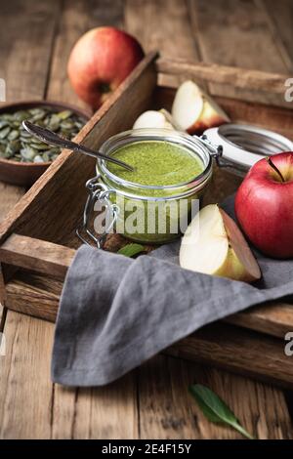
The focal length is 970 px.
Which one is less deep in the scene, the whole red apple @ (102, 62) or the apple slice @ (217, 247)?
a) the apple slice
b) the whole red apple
a

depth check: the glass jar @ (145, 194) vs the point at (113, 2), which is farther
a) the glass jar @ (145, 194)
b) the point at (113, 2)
b

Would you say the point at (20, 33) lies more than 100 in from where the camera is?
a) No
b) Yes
a

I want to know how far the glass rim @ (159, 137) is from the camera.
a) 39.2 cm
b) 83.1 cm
b

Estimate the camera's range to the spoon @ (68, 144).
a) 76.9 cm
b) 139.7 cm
a

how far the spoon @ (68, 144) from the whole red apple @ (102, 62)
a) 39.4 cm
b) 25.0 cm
b

